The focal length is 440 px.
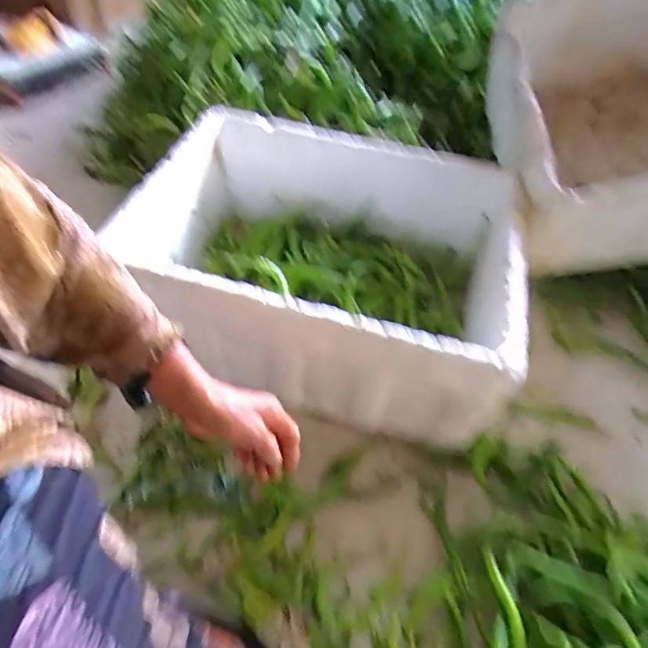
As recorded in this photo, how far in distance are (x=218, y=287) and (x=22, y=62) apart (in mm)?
1412

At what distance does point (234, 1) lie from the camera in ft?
3.64

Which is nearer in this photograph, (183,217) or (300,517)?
(300,517)

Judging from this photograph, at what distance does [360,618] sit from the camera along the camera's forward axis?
56.4 cm

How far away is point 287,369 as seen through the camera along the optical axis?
25.42 inches

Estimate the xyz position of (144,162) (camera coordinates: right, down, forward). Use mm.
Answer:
(-458, -412, 1131)

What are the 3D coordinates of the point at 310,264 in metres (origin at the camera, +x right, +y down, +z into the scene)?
(-0.024, -0.103, 0.770)

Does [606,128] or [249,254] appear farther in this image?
[606,128]

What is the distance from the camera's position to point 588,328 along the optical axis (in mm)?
851

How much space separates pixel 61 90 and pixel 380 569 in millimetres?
1665

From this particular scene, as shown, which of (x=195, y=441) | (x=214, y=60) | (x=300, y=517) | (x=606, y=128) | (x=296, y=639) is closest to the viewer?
(x=296, y=639)

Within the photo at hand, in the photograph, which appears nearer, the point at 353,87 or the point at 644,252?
the point at 644,252

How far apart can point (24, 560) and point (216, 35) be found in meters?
1.18

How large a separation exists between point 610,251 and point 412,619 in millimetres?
625

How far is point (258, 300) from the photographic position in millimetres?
565

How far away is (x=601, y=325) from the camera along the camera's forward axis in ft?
2.77

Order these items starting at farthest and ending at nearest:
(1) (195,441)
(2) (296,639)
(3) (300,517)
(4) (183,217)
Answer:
(4) (183,217)
(1) (195,441)
(3) (300,517)
(2) (296,639)

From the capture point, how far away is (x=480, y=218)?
819 mm

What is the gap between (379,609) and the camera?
1.877ft

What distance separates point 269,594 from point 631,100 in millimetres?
1015

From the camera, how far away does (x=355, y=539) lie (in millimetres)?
621

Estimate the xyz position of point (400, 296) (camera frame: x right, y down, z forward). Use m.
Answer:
(0.138, -0.049, 0.798)

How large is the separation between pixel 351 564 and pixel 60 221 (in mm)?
539
